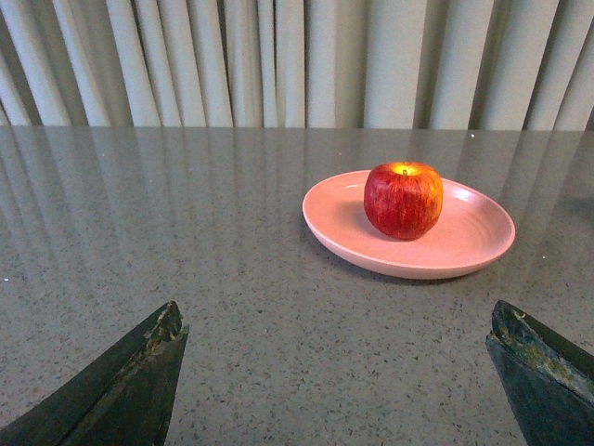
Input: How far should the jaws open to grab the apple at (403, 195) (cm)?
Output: 6.7 centimetres
